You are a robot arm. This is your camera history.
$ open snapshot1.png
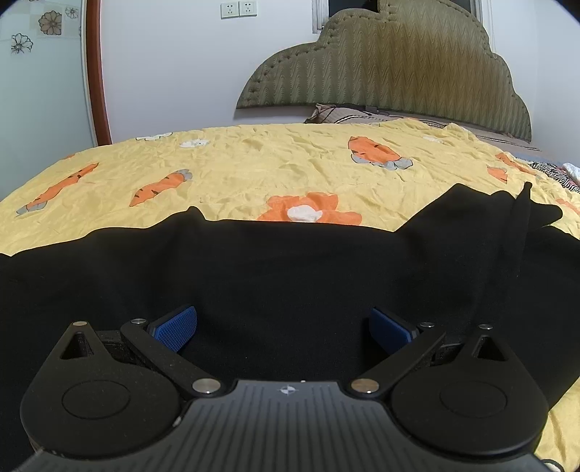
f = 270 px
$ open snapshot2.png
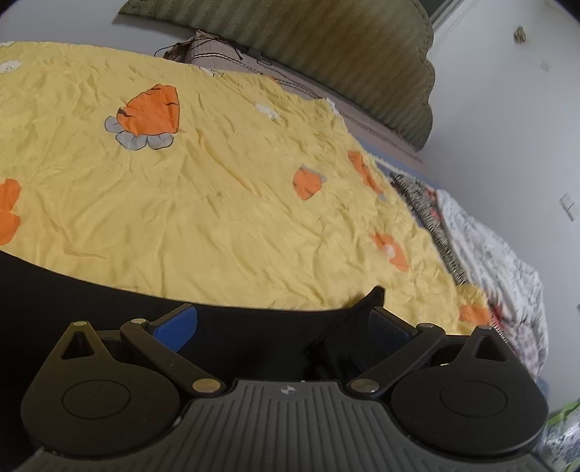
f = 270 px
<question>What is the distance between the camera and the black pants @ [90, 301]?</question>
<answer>around 14.9 cm</answer>
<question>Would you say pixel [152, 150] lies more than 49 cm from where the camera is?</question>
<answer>no</answer>
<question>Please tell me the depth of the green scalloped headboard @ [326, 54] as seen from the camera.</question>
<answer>around 110.6 cm</answer>
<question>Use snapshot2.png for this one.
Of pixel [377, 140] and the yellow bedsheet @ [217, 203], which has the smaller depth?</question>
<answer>the yellow bedsheet @ [217, 203]</answer>
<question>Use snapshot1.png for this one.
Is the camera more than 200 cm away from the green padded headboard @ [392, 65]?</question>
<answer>no</answer>
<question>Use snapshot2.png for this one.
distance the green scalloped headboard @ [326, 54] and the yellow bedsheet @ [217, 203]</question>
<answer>around 125.6 cm</answer>
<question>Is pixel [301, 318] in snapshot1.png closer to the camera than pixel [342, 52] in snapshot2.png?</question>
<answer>yes</answer>
